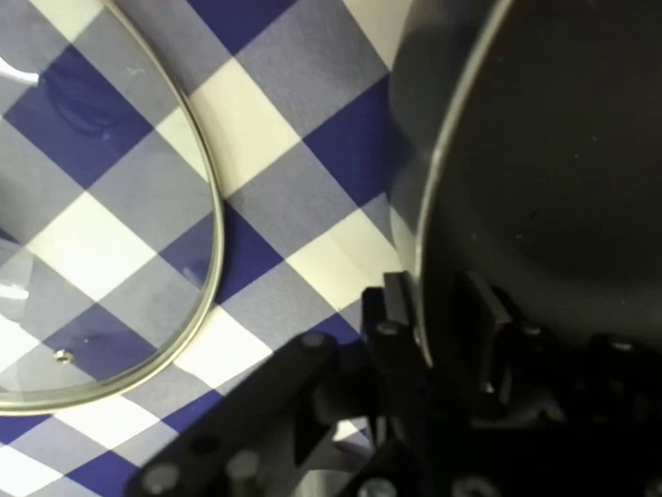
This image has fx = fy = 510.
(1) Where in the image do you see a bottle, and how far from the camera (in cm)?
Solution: Not in this picture
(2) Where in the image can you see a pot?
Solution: column 620, row 159
